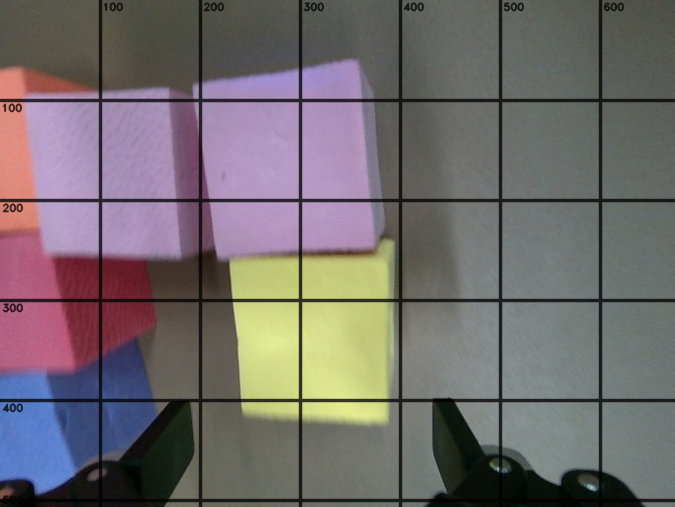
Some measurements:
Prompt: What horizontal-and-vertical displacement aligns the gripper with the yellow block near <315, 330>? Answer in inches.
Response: Right 0.1 inches, up 1.4 inches

